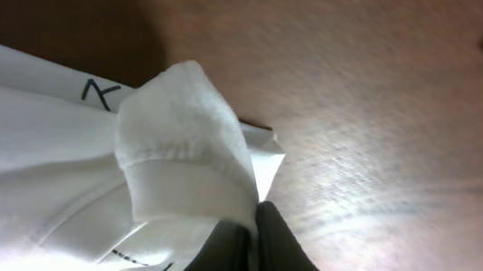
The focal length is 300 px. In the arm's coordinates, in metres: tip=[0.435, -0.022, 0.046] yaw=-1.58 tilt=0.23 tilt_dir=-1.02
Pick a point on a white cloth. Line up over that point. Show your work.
White cloth: pixel (54, 201)
Spot straight below the gripper: (229, 145)
Error right in the image ≈ -0.082 m
Error up in the image ≈ -0.022 m
Image right, in the arm's axes = (cos(yaw), sin(yaw)) = (cos(-1.58), sin(-1.58)) = (-0.009, -1.000)
Image up, in the arm's axes = (-sin(yaw), cos(yaw)) = (1.000, -0.009)
Move = error right × image right + error up × image up = -0.082 × (-0.009, -1.000) + (-0.022) × (1.000, -0.009) = (-0.021, 0.082) m
New position = tip + move = (0.435, -0.022) + (-0.021, 0.082) = (0.414, 0.060) m
Distance to move = √((-0.021)² + 0.082²) = 0.085 m
Lined up to begin with (within 0.02 m)? 0.085 ≥ 0.02, so no
